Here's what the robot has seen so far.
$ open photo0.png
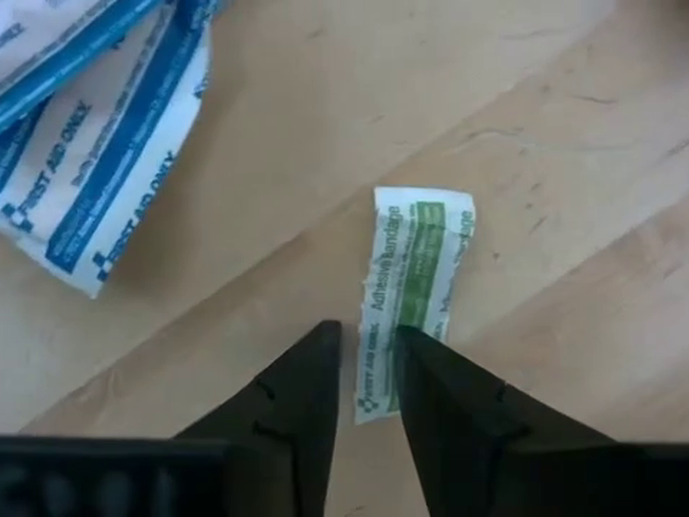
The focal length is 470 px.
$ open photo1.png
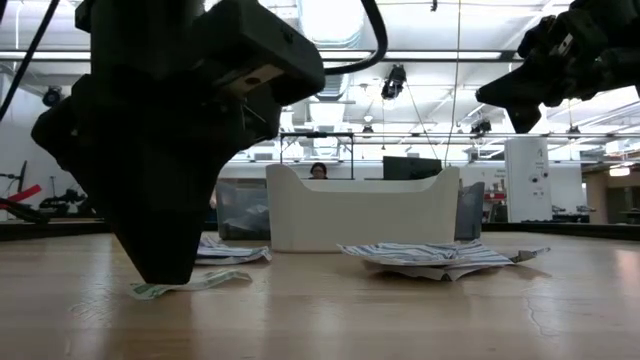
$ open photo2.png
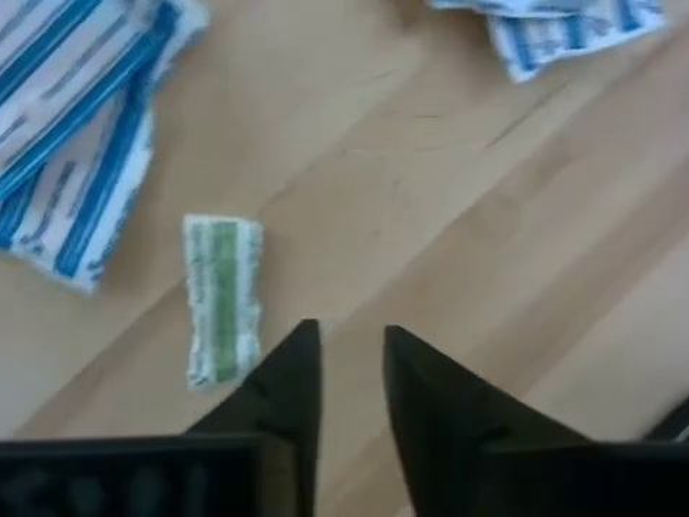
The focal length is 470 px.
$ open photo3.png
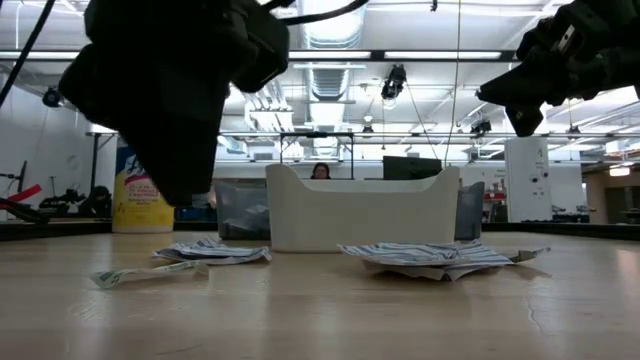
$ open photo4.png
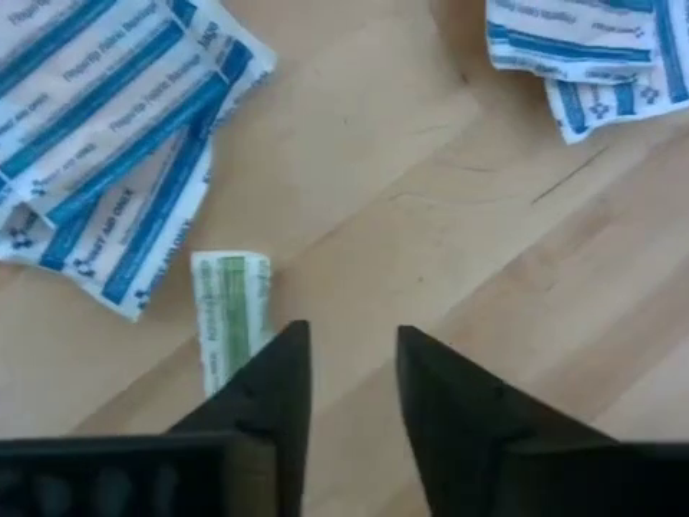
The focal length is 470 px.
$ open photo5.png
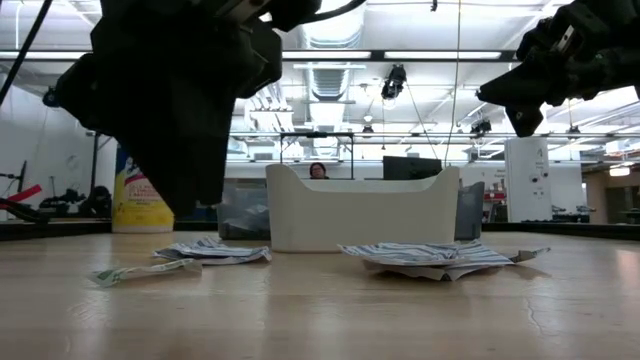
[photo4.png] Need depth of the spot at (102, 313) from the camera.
12.6 centimeters

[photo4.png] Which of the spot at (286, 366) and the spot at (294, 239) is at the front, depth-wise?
The spot at (286, 366)

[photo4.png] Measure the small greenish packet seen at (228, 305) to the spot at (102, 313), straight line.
3.5 centimeters

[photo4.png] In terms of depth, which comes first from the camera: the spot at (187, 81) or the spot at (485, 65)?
The spot at (187, 81)

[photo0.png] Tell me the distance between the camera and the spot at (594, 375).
12.0 centimeters

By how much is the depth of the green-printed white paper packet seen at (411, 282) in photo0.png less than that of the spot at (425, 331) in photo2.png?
6.3 centimeters

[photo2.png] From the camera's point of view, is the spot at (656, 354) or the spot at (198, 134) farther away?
The spot at (656, 354)

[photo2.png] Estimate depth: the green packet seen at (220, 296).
13.9 centimeters

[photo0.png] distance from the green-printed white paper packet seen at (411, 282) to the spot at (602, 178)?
4.6 centimeters

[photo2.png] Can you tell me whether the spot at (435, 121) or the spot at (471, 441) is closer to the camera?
The spot at (471, 441)

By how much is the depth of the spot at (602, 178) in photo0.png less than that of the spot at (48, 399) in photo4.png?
2.5 centimeters

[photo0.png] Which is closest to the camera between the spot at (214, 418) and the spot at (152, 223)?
The spot at (214, 418)

